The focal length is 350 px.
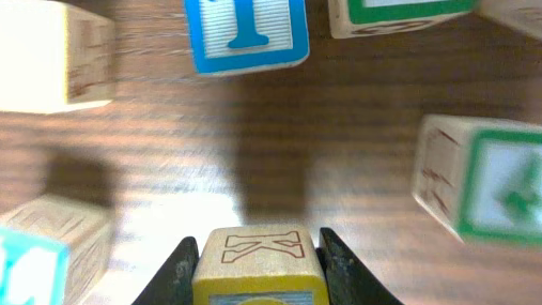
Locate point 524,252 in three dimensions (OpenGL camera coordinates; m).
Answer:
(0.089, -0.035, -0.128)

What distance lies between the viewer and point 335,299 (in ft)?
0.252

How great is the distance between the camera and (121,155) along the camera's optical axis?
126 mm

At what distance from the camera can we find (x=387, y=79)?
0.387 feet

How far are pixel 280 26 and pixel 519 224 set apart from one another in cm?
8.1

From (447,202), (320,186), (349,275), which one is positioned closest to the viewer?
(349,275)

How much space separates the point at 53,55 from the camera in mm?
89

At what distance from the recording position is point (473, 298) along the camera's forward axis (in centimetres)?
13.2

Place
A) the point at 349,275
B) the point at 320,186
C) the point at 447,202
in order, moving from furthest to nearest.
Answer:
the point at 320,186 → the point at 447,202 → the point at 349,275

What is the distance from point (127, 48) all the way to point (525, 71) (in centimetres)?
13.4

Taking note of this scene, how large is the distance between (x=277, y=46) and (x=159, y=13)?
0.053 meters

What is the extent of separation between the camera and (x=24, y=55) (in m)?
0.089

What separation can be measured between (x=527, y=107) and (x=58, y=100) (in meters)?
0.146

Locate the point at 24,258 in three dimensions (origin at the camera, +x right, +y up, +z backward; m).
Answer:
(-0.075, -0.032, -0.101)

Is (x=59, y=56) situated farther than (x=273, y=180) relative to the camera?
No

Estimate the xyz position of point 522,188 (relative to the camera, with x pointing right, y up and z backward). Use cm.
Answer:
(6.4, -0.9, -9.3)

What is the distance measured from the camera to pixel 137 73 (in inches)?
4.70

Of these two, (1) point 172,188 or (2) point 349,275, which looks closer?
(2) point 349,275

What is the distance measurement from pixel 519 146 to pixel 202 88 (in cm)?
9.4

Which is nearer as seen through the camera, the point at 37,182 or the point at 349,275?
the point at 349,275

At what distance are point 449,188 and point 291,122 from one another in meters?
0.052

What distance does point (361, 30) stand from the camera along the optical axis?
98 millimetres

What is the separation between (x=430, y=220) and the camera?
5.01 inches
